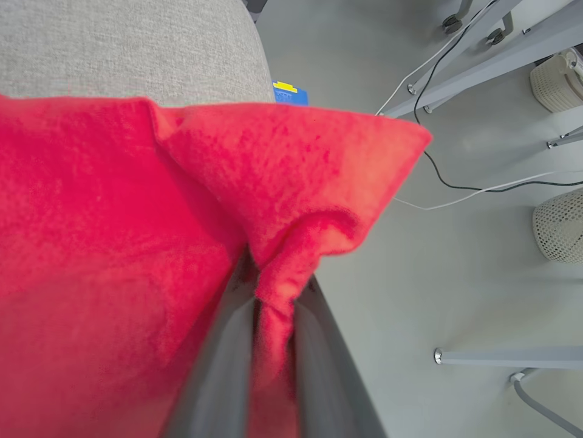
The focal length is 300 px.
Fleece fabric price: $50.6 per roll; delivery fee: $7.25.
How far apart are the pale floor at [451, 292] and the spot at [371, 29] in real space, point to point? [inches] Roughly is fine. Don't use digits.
Forty inches
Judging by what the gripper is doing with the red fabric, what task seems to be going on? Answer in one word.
Folding
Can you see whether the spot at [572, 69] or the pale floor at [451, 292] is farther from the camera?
The spot at [572, 69]
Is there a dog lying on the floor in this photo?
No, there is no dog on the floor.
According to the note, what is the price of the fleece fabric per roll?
The fleece fabric costs $50.6 per roll.
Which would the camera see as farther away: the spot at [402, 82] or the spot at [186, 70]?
The spot at [402, 82]
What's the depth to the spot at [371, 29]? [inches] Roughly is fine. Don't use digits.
Forty-seven inches
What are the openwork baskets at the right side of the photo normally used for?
Holding or storing items
